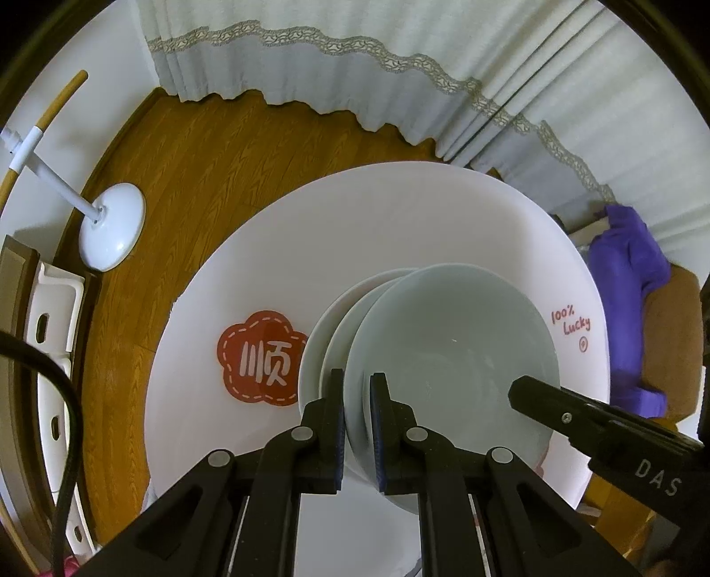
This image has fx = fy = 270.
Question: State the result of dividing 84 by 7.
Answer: Dividing 84 by 7 gives 12.

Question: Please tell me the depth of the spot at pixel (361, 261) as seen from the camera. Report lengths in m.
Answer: Estimated at 0.246 m.

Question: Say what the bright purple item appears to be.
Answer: A piece of cloth or clothing

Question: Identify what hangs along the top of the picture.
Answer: Pale curtains with patterned trim

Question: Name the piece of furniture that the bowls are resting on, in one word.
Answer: Table

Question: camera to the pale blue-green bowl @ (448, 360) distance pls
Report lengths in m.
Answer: It's 0.169 m away.

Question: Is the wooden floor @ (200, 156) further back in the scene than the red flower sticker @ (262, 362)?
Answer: yes

